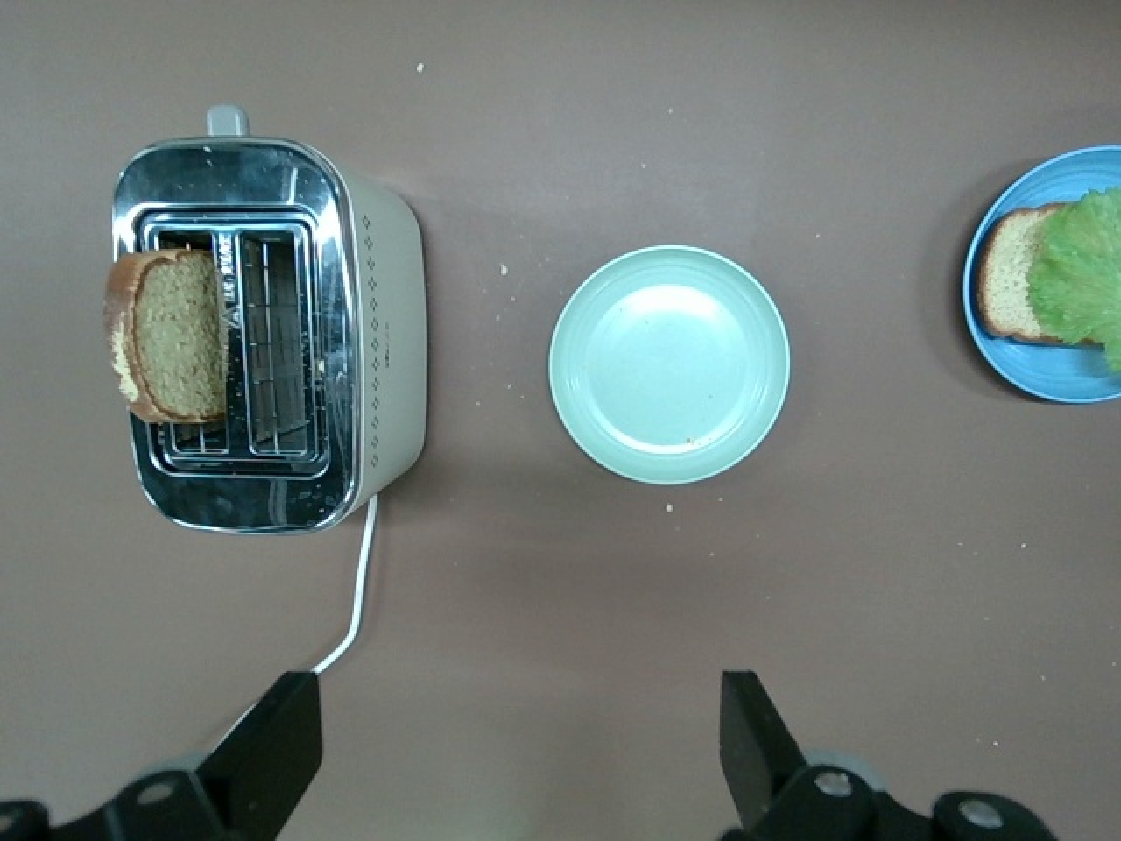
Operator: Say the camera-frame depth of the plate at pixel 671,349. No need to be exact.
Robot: 23 in
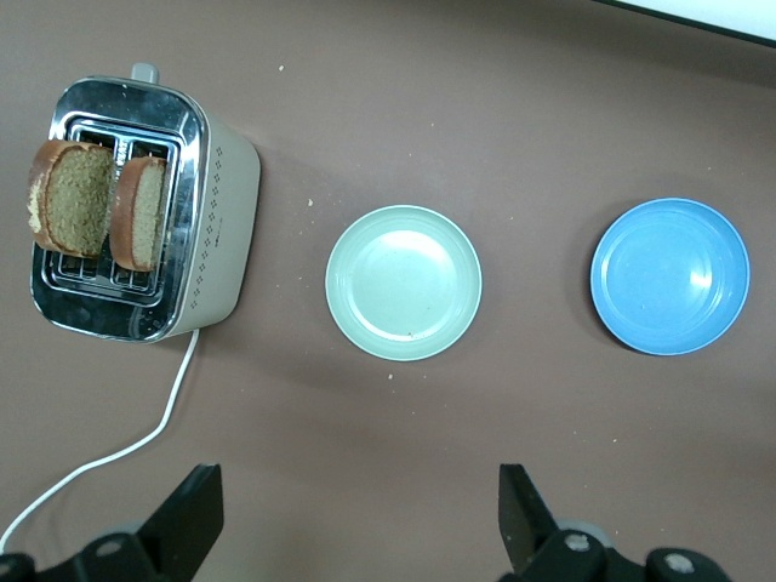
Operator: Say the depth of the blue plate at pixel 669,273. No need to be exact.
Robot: 24 in
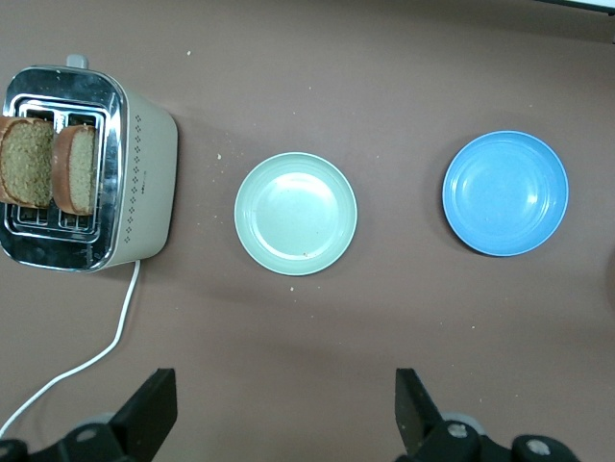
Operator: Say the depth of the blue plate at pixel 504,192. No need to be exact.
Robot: 24 in
